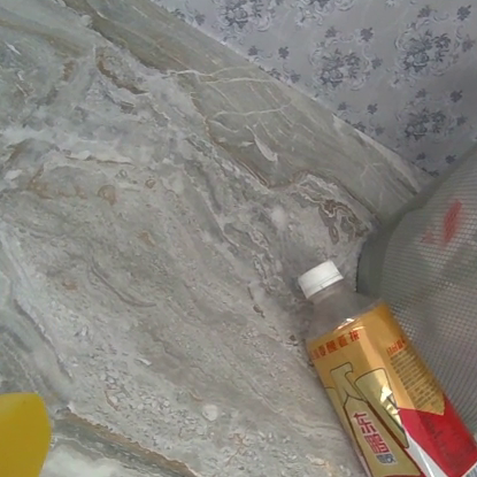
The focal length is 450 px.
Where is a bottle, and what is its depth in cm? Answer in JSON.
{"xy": [427, 467], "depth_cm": 27.6}
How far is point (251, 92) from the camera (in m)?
0.44
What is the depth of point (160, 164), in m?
0.36
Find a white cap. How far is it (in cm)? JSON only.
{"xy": [324, 275], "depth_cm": 32.4}
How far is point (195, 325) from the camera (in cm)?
31.1
